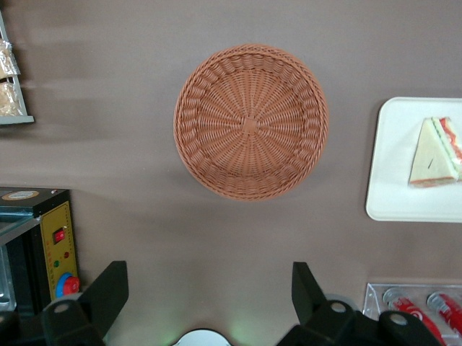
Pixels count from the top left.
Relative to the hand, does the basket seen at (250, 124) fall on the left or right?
Right.

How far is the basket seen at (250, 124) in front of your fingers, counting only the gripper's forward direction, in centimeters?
Approximately 42.4 centimeters.

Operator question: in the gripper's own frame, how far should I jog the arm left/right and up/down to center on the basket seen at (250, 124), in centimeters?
5.1 centimeters to the right, then 9.0 centimeters up.

